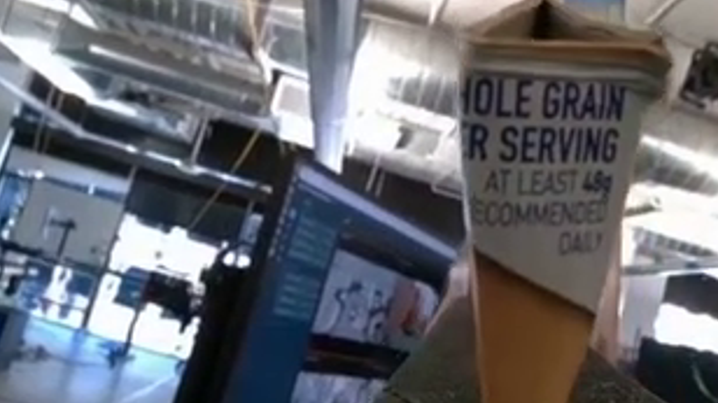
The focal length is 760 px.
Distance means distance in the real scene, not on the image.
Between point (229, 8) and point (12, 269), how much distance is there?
2344 mm

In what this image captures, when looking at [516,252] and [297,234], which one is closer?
[516,252]

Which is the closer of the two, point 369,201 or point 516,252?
point 516,252

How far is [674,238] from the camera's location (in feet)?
15.727

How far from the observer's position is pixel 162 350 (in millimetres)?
5163

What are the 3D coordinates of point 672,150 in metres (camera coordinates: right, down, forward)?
(1.718, -0.281, 3.999)

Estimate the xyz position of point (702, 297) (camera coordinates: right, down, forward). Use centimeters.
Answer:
(228.1, 63.5, 481.0)

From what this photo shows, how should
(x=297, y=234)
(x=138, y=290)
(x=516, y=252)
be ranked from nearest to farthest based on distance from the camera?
1. (x=516, y=252)
2. (x=297, y=234)
3. (x=138, y=290)

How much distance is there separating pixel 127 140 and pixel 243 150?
0.781 meters

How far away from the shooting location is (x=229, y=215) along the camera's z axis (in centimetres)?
531.9

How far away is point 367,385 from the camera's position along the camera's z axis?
109.6 cm

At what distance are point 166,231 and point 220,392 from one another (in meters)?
4.561

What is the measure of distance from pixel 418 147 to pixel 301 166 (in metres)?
3.972

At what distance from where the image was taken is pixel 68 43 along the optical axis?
4854mm

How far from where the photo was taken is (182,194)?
5.306 m

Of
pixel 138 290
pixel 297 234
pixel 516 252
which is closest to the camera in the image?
pixel 516 252

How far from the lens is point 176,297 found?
5211 millimetres

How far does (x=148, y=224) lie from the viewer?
5249 mm

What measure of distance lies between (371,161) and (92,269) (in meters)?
1.979

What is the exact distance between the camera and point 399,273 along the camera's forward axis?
3.618 feet

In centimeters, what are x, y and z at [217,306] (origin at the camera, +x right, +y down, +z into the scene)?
(-15.9, 12.0, 88.1)

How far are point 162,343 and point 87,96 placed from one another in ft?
5.695

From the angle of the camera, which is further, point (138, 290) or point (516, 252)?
point (138, 290)
